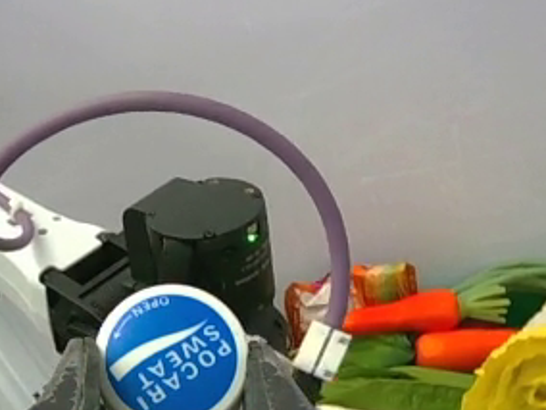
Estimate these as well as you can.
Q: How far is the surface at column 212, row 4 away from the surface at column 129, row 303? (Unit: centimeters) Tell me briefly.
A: 65.9 cm
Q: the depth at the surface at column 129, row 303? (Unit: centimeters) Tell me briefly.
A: Roughly 13.5 cm.
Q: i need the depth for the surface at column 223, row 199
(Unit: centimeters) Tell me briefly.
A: Estimated at 35.0 cm.
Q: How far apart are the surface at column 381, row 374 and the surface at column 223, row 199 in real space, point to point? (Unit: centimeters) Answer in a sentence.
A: My estimate is 46.0 cm.
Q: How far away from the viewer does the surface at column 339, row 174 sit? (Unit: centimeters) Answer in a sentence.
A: The camera is 83.0 cm from the surface at column 339, row 174.
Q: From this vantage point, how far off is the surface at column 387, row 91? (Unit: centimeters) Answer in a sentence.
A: I'd say 79.3 cm.
